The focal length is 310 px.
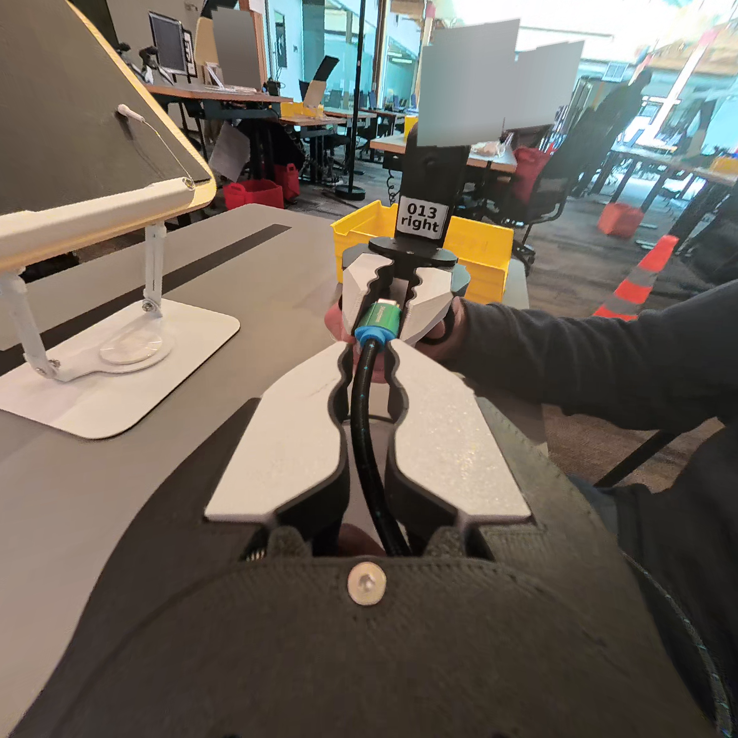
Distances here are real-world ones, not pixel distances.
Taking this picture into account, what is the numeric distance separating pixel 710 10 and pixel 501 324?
26.161 feet

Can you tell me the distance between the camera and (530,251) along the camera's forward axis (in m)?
2.711

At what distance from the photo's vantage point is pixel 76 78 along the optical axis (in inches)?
11.43

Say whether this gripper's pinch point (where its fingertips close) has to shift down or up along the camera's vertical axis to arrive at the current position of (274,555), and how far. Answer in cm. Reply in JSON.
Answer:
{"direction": "down", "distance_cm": 4.4}

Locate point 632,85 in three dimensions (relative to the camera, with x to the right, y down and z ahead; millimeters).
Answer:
(1636, -1760, 1922)

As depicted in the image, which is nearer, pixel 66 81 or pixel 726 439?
pixel 726 439

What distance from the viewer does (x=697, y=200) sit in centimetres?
304.9

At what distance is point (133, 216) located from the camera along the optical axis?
11.13 inches

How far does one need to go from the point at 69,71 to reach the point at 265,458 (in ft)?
1.462

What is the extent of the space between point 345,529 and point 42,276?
2158mm

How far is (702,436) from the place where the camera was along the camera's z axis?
137.8 cm

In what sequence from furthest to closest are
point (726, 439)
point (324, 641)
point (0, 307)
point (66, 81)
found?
point (0, 307) → point (66, 81) → point (726, 439) → point (324, 641)

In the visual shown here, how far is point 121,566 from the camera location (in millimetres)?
55

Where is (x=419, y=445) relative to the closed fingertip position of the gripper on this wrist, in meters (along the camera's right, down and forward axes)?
(0.012, 0.030, -0.065)

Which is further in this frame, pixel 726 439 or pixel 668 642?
pixel 726 439

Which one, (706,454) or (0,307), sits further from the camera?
(0,307)

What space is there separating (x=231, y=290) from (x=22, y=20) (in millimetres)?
310

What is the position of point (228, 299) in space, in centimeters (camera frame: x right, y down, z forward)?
(-22.4, -11.1, 49.4)

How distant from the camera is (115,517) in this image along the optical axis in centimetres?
24.3

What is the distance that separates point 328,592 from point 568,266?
347.2 cm

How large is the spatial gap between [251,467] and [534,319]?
35.5cm

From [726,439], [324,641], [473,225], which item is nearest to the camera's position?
[324,641]

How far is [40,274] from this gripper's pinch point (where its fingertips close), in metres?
2.220

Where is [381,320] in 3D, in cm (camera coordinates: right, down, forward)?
(0.6, -2.3, 14.9)

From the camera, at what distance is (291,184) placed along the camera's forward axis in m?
3.263

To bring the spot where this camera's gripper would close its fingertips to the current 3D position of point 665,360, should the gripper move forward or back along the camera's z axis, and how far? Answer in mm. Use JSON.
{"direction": "forward", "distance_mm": 176}

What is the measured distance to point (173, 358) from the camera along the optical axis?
1.234 ft
